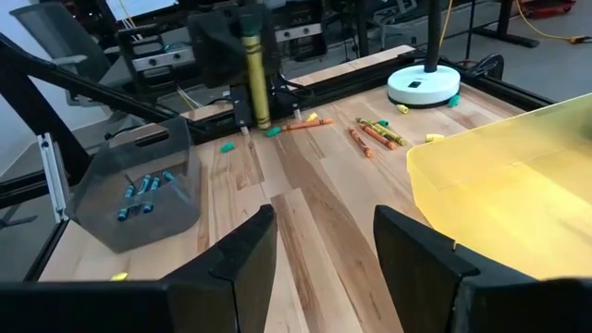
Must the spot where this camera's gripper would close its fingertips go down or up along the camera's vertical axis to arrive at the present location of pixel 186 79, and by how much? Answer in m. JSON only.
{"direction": "up", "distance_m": 0.098}

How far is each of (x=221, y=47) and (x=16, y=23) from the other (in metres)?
3.405

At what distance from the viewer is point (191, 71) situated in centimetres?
26.9

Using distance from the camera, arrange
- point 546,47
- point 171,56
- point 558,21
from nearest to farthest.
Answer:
point 171,56
point 546,47
point 558,21

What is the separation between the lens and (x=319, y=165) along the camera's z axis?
453 millimetres

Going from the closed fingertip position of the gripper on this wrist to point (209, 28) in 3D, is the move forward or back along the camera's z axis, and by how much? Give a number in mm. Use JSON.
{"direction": "forward", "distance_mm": 132}

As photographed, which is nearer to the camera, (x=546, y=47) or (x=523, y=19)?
(x=546, y=47)

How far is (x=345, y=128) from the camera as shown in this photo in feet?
1.712

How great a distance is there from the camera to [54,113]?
49.6cm

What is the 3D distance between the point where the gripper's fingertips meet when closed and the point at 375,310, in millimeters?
202

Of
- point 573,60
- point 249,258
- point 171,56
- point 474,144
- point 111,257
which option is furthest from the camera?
point 573,60

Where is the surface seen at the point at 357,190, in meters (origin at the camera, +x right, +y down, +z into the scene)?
(0.073, 0.032, 0.395)

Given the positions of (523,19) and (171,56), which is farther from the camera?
(523,19)

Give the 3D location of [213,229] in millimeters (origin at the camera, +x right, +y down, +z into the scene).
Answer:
(-116, 83, 391)

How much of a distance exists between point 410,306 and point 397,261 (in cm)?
1.2

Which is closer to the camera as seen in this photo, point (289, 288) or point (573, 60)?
point (289, 288)

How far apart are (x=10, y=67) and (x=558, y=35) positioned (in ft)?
11.501

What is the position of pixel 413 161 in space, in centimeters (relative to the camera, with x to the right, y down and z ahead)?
(12.5, -0.5, 33.5)

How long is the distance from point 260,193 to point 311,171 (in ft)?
0.266

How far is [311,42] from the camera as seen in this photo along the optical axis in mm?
299

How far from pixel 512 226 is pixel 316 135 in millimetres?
311

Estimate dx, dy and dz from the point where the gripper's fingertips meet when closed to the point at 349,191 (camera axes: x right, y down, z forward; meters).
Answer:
(0.052, 0.014, 0.287)

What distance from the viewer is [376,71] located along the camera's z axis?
0.645 meters

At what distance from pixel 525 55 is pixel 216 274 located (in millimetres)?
3150

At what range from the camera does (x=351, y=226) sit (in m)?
0.349

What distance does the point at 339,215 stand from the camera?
36.6 centimetres

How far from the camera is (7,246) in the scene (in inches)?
67.59
